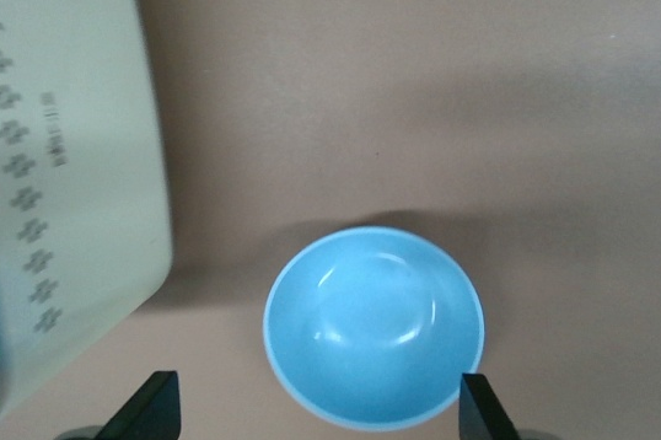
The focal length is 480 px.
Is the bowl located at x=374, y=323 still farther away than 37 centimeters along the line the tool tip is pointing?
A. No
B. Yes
A
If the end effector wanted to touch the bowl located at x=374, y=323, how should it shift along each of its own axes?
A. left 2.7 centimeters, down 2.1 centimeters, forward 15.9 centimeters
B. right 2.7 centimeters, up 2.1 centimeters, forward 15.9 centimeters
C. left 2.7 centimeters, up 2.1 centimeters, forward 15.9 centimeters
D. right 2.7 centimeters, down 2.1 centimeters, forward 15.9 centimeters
D
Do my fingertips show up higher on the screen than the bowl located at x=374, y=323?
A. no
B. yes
A
